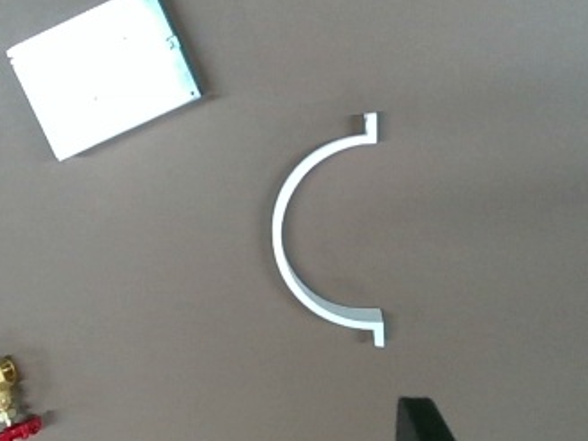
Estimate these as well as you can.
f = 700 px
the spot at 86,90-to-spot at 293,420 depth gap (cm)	11
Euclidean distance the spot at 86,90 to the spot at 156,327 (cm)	22
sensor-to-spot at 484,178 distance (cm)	61
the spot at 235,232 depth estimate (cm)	61
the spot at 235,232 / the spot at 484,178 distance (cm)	22
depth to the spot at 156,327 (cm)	63
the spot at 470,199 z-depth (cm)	61
